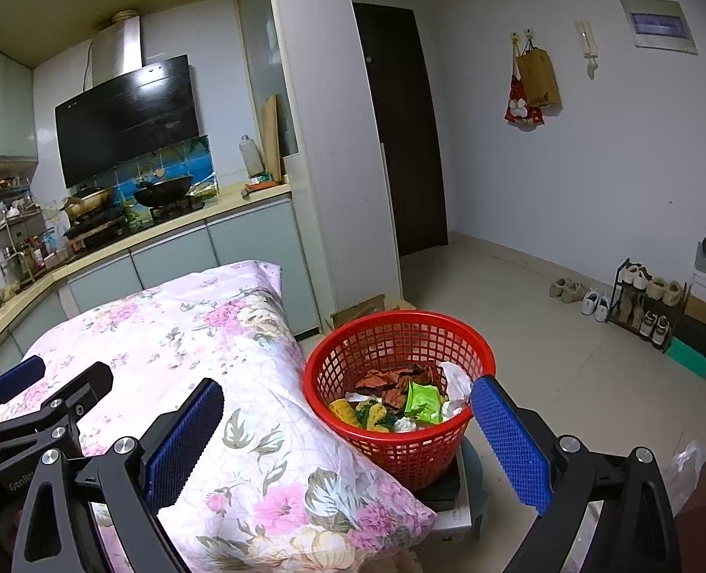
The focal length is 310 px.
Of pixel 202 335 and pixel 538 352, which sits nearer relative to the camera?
pixel 202 335

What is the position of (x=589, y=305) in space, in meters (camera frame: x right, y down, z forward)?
(1.235, 0.090, 1.268)

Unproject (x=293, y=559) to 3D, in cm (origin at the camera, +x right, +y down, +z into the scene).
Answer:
(-3.7, 17.0, 13.4)

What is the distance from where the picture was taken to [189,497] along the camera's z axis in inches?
6.84

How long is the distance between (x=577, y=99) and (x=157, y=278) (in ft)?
7.40

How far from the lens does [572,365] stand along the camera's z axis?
103.3 cm

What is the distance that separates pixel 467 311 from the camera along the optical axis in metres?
1.55

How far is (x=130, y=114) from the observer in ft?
3.73

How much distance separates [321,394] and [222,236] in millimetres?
1074

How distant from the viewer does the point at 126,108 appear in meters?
1.11

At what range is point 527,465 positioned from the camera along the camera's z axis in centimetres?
6.4

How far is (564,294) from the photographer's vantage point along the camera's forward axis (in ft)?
4.70

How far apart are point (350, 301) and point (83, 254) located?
4.248 ft

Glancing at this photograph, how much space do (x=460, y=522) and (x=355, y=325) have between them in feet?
1.17

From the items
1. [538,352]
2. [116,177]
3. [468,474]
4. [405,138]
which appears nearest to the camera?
[468,474]

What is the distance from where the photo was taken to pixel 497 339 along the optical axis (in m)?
1.31

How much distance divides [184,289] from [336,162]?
0.72 m

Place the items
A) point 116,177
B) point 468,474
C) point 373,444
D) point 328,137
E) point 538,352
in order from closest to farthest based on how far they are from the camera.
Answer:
point 373,444, point 468,474, point 328,137, point 538,352, point 116,177

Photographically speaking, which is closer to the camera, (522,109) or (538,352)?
(538,352)

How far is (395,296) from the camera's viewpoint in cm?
137.3

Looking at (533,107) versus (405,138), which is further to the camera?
(405,138)

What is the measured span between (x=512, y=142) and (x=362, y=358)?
1.89m

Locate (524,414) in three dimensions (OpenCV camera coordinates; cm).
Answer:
(5.2, 3.8, 7.8)
